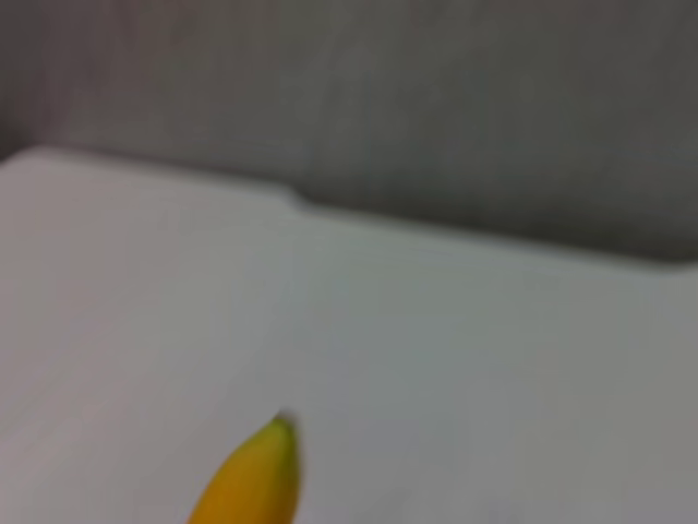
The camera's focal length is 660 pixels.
**Question:** From where this photo was taken, how far away is pixel <173, 423>?
**Answer:** 454 millimetres.

**Question:** From where this photo was taken, how far away is pixel <311, 286>?
**Answer:** 569 millimetres.

**Question:** From where this photo was taken, how far away is pixel <611, 340>?
**Answer:** 473 millimetres.

**Question:** From where this photo was taken, how far away is pixel <327, 228>?
**Answer:** 646 millimetres.

**Question:** From where this photo was taken, how far away is pixel <176, 205>?
**Answer:** 718 millimetres.

